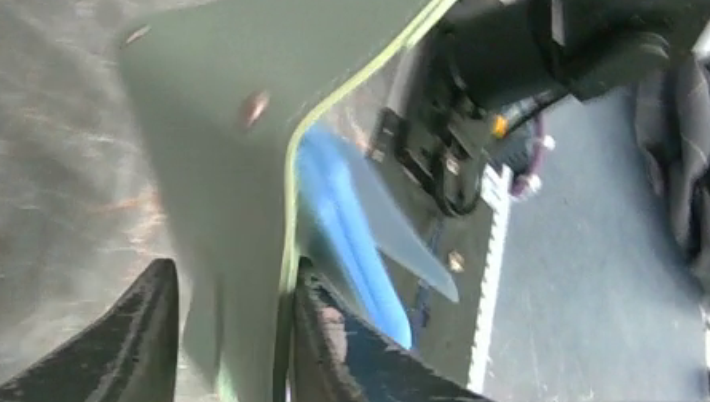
**Question:** Say whether point (706, 342) is located less than 200cm from the camera that shot this.
**Answer:** Yes

**Question:** Tell me the distance from the camera to point (201, 82).
**Answer:** Approximately 12.4cm

**Question:** Checking: how far is point (55, 32) from my camera right now?
**Answer:** Approximately 23.7cm

**Question:** distance from point (337, 192) to point (474, 276)?
**Answer:** Approximately 31.4cm

**Question:** Depth estimate for point (337, 192), please.
**Answer:** Approximately 12.7cm

**Question:** Please determine how far apart point (429, 291) and point (201, 82) are.
**Answer:** Approximately 28.2cm

**Question:** What's the distance from my viewpoint to point (429, 291)?
**Answer:** Approximately 38.9cm

